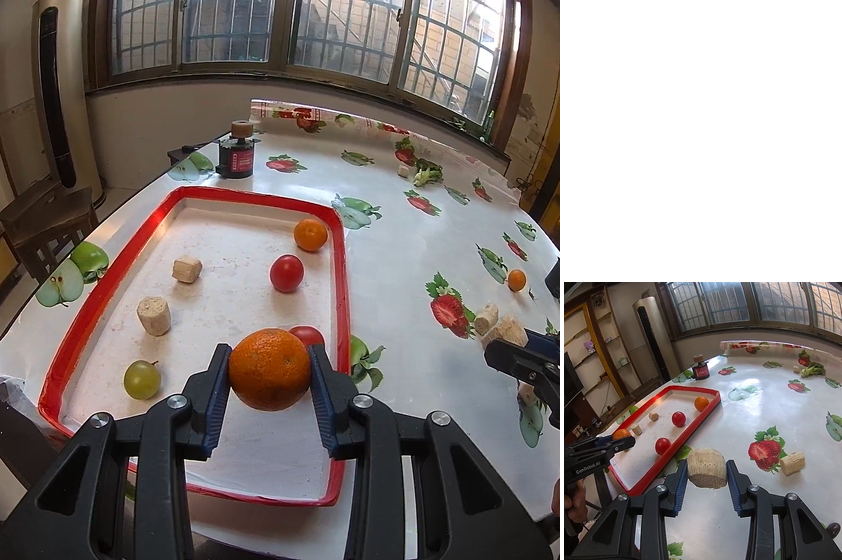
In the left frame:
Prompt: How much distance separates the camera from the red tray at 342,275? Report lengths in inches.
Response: 9.4 in.

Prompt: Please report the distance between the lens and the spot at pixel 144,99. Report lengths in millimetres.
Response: 1248 mm.

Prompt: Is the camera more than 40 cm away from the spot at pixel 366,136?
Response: Yes.

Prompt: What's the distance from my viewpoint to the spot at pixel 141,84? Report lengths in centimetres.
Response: 117.5 cm.

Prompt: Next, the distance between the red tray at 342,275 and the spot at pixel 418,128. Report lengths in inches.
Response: 53.3 in.

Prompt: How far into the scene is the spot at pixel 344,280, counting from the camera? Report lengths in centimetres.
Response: 23.2 cm.

